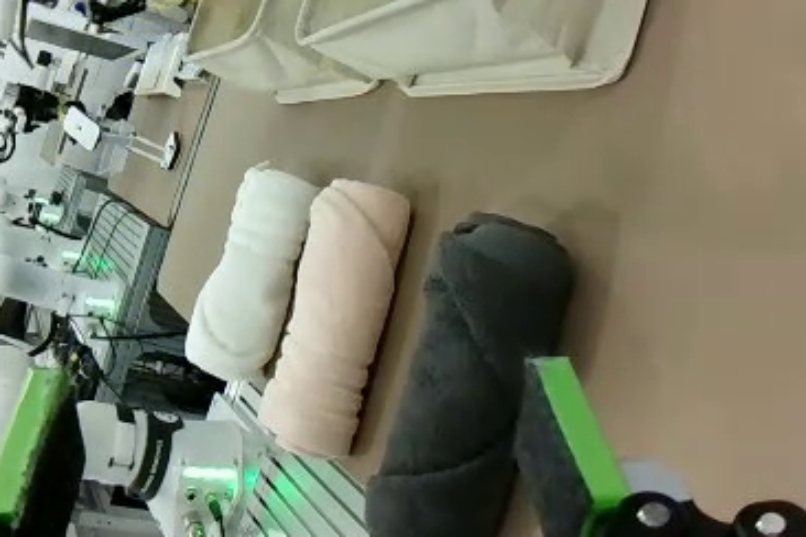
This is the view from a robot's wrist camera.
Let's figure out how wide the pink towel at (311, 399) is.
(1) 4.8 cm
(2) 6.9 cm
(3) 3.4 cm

2

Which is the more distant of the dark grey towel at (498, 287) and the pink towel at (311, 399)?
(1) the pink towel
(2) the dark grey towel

1

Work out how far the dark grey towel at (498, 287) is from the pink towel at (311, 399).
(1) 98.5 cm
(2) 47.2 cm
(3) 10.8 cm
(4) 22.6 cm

4

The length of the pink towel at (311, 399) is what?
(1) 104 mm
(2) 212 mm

2

